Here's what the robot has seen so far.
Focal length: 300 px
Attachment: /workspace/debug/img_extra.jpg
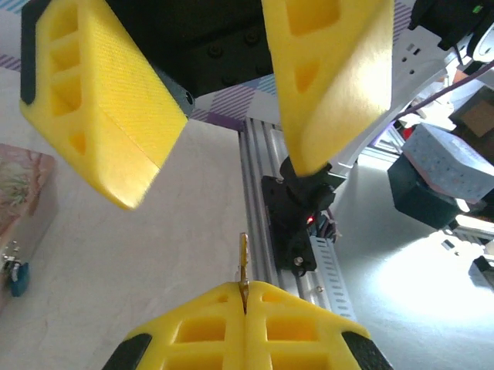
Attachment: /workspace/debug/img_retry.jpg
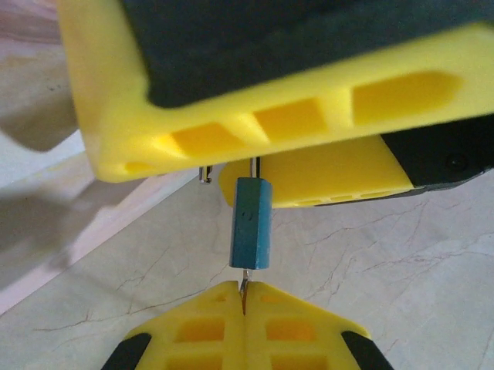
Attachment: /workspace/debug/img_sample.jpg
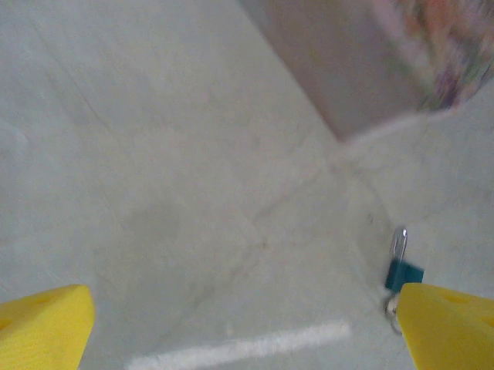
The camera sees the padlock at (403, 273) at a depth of 23cm.
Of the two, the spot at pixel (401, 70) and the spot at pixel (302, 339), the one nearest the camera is the spot at pixel (401, 70).
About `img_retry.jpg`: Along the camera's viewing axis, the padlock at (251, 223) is 8cm out.
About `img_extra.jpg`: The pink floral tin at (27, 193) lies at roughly 30cm from the camera.
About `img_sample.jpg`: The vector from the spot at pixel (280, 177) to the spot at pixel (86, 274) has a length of 14cm.
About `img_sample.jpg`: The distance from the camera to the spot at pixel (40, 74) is 18cm.
